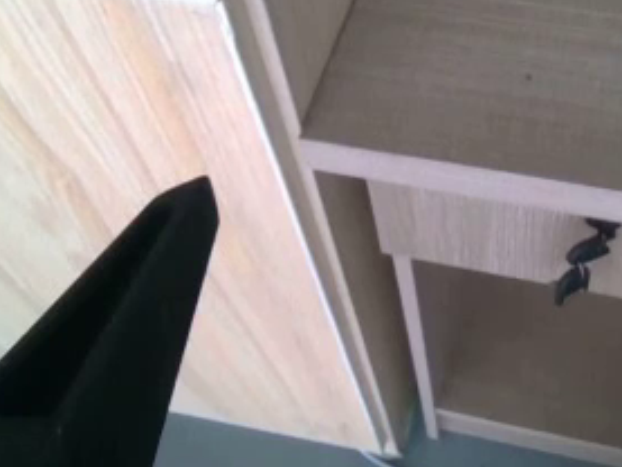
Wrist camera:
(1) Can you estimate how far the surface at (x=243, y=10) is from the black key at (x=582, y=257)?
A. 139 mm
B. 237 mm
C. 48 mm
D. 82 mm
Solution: B
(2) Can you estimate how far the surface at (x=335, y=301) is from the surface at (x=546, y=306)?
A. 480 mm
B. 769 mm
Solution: A
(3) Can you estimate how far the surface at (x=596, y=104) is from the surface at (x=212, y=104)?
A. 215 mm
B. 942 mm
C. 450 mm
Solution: A
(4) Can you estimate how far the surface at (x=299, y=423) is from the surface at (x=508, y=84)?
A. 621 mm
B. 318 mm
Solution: A
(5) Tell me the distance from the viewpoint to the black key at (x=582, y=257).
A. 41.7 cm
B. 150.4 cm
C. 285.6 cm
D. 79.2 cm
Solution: A
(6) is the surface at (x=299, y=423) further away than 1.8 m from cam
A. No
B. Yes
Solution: A
